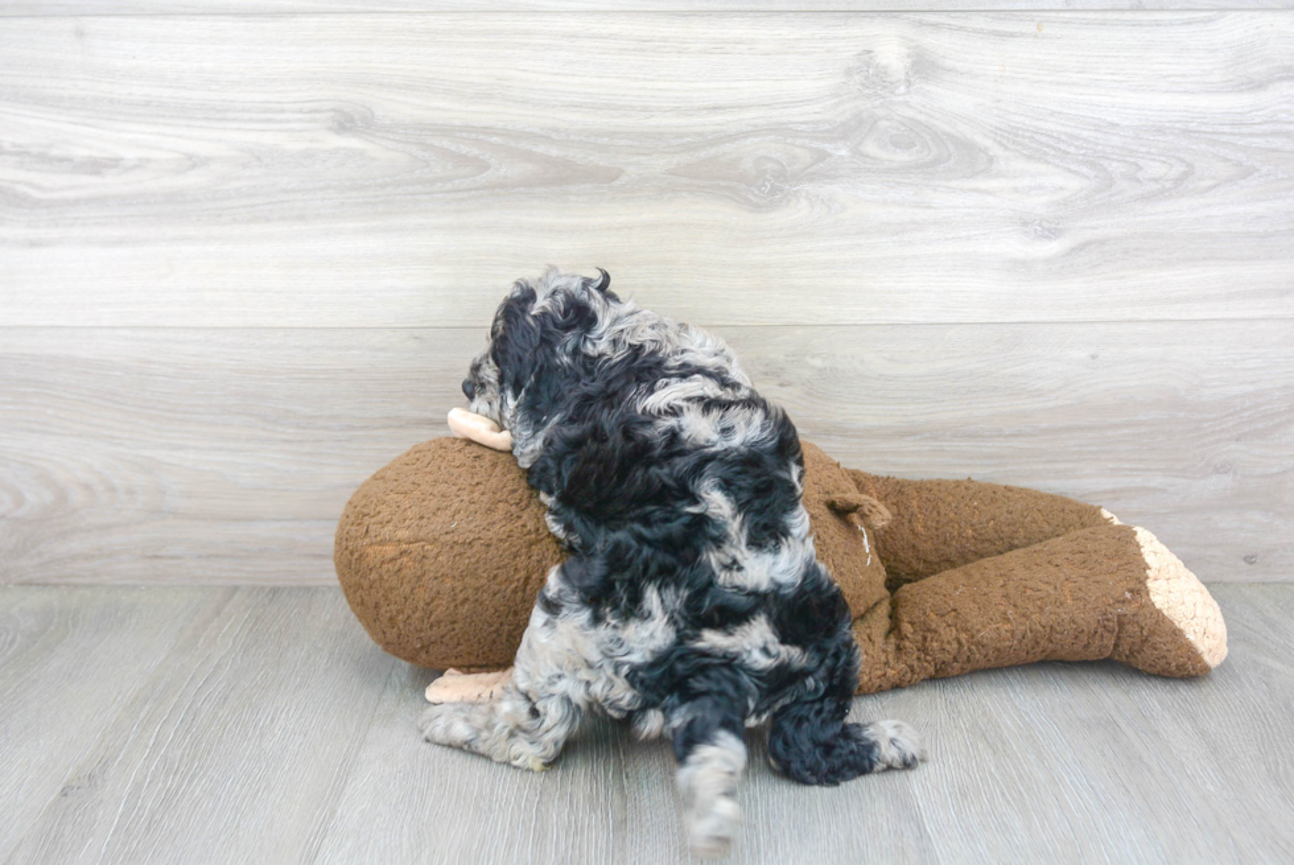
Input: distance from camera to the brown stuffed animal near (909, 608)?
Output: 849mm.
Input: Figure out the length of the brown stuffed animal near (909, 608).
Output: 520mm.
